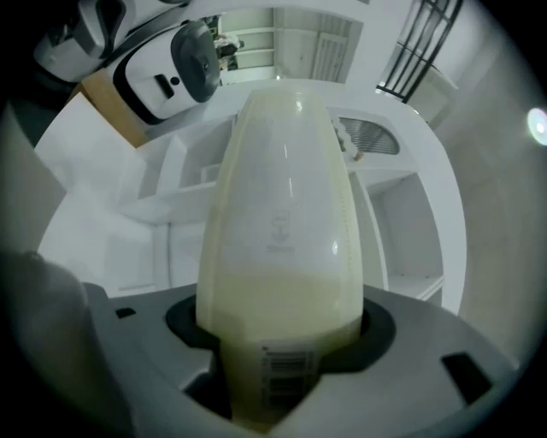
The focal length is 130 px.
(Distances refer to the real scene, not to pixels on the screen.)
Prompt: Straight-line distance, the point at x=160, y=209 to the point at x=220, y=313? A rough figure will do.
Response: Best guess: 48 centimeters.

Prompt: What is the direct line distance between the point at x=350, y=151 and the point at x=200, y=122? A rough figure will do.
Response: I'd say 51 centimeters.

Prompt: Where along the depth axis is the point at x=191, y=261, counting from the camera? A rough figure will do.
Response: 49 centimeters or so.

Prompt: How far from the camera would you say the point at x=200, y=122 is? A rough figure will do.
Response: I'd estimate 37 centimeters.

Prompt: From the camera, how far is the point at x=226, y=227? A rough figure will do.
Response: The depth is 7 centimeters.

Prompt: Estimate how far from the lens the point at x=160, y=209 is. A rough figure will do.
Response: 36 centimeters from the camera.

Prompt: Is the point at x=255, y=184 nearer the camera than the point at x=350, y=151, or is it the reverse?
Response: The point at x=255, y=184 is nearer the lens.

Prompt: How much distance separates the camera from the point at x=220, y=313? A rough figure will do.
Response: Estimated at 6 centimeters.

